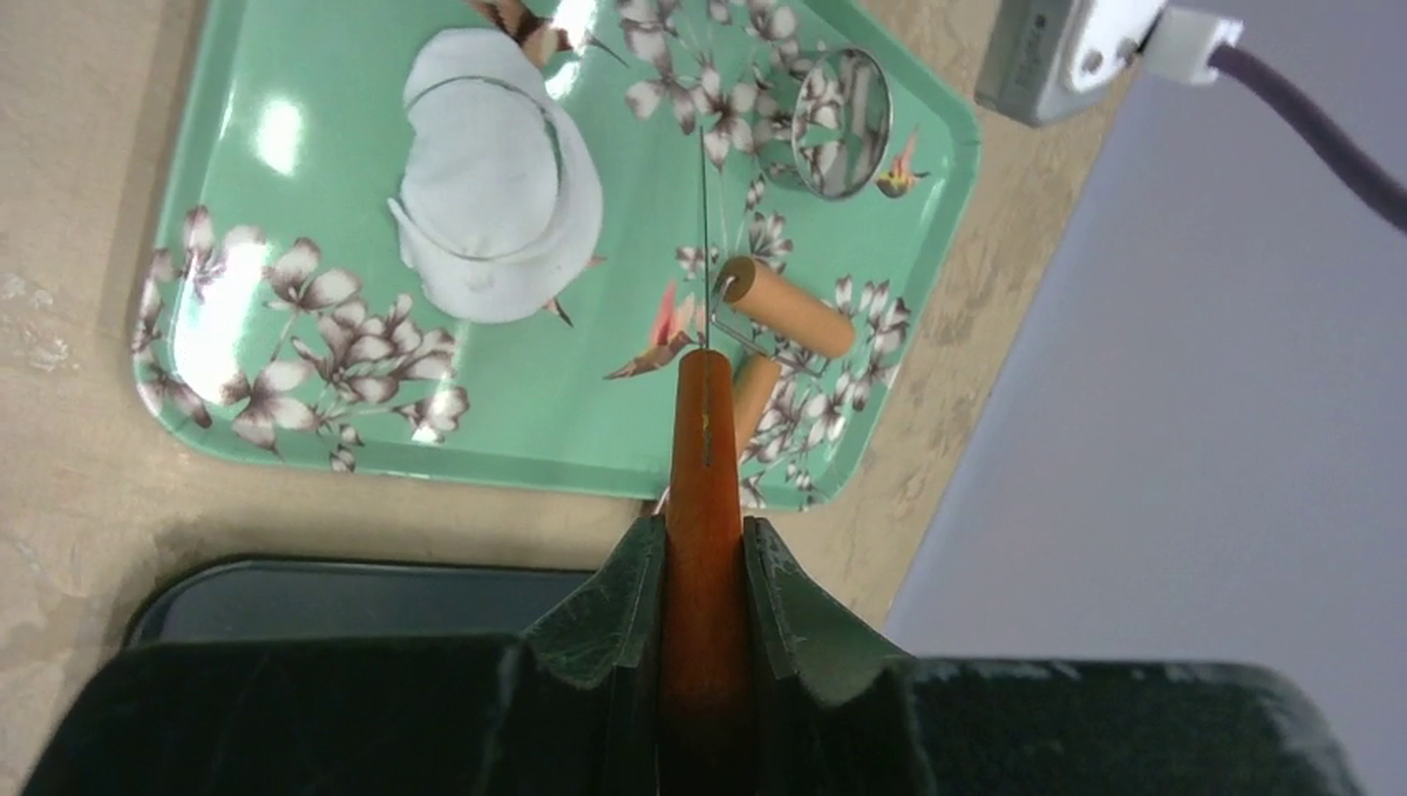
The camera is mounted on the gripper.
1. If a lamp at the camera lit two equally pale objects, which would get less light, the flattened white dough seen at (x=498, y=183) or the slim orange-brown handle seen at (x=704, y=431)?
the flattened white dough
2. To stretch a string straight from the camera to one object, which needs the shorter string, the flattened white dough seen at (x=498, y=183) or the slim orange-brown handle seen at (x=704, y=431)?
the slim orange-brown handle
